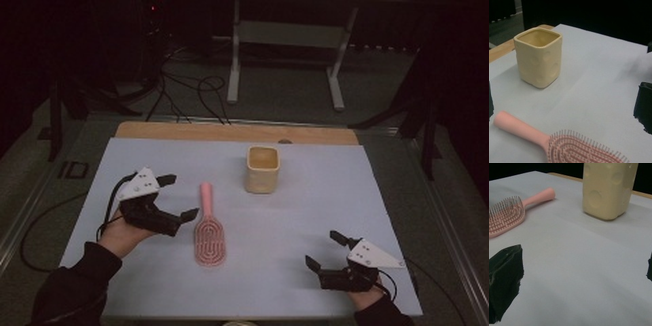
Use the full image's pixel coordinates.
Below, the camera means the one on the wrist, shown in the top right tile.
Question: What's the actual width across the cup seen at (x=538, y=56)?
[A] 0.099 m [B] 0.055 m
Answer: A

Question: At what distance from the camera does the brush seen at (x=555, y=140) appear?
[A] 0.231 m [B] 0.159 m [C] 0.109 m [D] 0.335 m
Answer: A

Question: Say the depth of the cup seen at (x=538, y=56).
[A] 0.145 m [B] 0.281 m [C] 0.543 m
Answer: B

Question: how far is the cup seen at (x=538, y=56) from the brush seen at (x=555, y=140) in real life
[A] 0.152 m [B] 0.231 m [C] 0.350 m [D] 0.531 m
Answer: A

